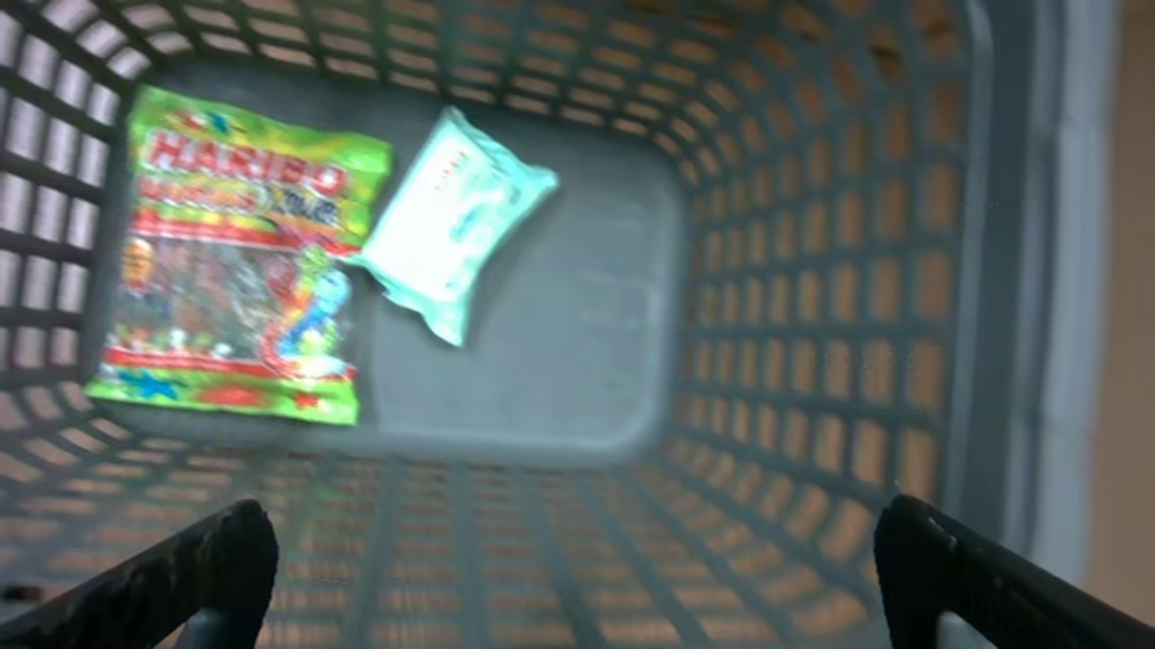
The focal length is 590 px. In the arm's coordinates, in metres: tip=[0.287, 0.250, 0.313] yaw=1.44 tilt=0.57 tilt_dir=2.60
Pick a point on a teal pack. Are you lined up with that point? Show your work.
Teal pack: pixel (471, 191)
Going straight down, the gripper lands at: (465, 403)
Offset right in the picture ≈ 0.000 m
Offset up in the picture ≈ 0.131 m
Picture right, in the arm's axes = (cos(yaw), sin(yaw)) = (cos(1.44), sin(1.44)) = (0.130, 0.991)
Picture up, in the arm's axes = (-sin(yaw), cos(yaw)) = (-0.991, 0.130)
Move = offset right × picture right + offset up × picture up = 0.000 × (0.130, 0.991) + 0.131 × (-0.991, 0.130) = (-0.130, 0.017) m
Target = tip + move = (0.287, 0.250) + (-0.130, 0.017) = (0.157, 0.267) m
Distance to move = √((-0.130)² + 0.017²) = 0.131 m
Lined up (within 0.02 m)? 0.131 ≥ 0.02, so no
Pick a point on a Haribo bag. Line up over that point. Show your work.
Haribo bag: pixel (255, 188)
Going straight down, the gripper lands at: (465, 403)
Offset right in the picture ≈ -0.122 m
Offset up in the picture ≈ 0.125 m
Picture right, in the arm's axes = (cos(yaw), sin(yaw)) = (cos(1.44), sin(1.44)) = (0.130, 0.991)
Picture up, in the arm's axes = (-sin(yaw), cos(yaw)) = (-0.991, 0.130)
Move = offset right × picture right + offset up × picture up = -0.122 × (0.130, 0.991) + 0.125 × (-0.991, 0.130) = (-0.140, -0.105) m
Target = tip + move = (0.287, 0.250) + (-0.140, -0.105) = (0.147, 0.145) m
Distance to move = √((-0.140)² + (-0.105)²) = 0.175 m
Lined up before the move (within 0.02 m)? 0.175 ≥ 0.02, so no
